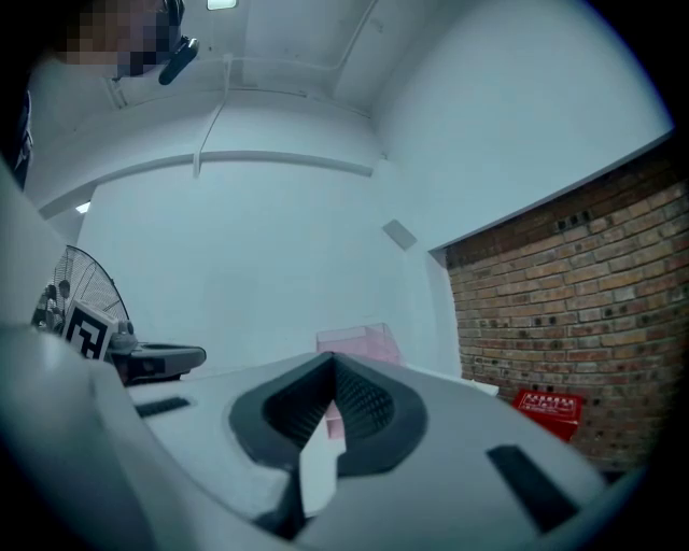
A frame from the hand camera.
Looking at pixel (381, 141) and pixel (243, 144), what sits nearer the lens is pixel (243, 144).
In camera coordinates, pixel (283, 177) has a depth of 36.0 inches.
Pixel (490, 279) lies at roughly 27.3 inches from the camera.
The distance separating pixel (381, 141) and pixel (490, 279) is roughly 55.4 inches.
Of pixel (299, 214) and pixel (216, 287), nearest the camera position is pixel (216, 287).
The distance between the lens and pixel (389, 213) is 39.2 inches.
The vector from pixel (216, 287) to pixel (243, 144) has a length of 35.9 inches.
